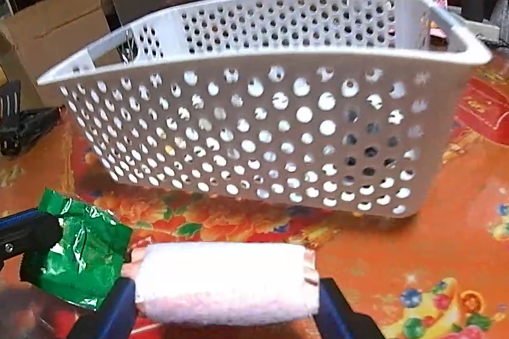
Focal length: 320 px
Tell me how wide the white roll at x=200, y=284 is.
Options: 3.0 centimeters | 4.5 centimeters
3.0 centimeters

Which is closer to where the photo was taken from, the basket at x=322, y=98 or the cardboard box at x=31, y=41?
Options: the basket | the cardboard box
the basket

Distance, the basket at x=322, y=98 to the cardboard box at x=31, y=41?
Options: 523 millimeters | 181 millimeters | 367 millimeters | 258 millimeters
523 millimeters

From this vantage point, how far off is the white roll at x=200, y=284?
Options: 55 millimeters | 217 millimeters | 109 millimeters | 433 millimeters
109 millimeters

